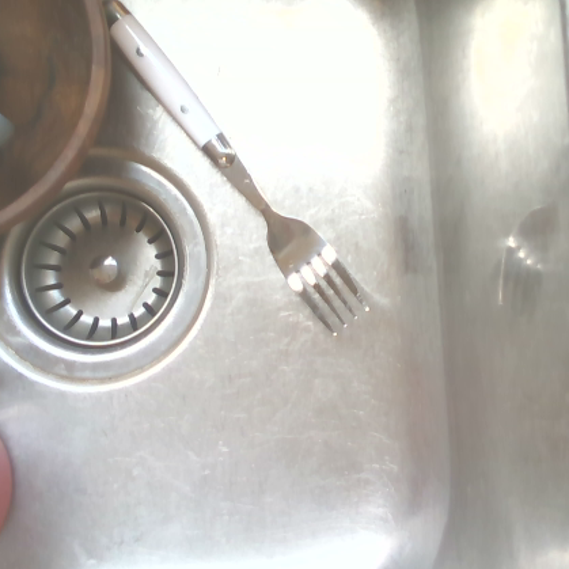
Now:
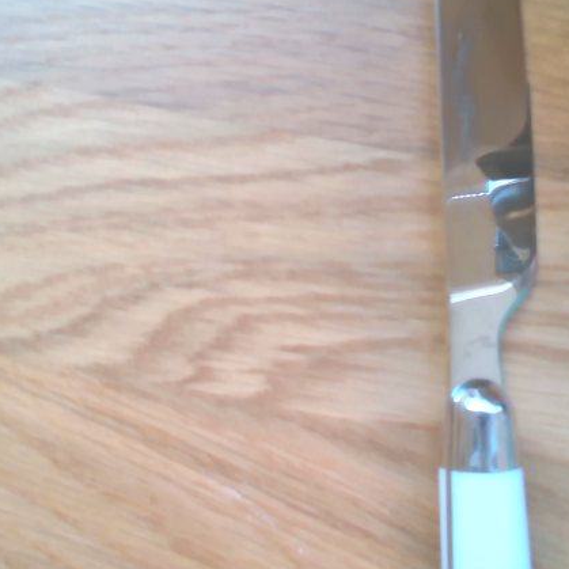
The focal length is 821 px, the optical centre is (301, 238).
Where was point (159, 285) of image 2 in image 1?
out of view
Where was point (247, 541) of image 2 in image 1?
out of view
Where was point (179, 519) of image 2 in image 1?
out of view
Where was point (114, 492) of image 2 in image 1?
out of view
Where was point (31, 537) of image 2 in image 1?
out of view
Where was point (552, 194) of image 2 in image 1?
out of view
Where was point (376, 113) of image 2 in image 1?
out of view
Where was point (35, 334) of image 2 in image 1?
out of view
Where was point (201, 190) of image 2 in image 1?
out of view
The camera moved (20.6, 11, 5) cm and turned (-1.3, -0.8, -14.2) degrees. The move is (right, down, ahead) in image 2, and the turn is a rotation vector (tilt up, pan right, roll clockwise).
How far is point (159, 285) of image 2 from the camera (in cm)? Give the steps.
Match in image 1: out of view, so can't triangulate
Depth by eye ≈ 15.7 cm
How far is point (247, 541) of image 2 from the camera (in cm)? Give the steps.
Match in image 1: out of view, so can't triangulate
Depth by eye ≈ 15.5 cm
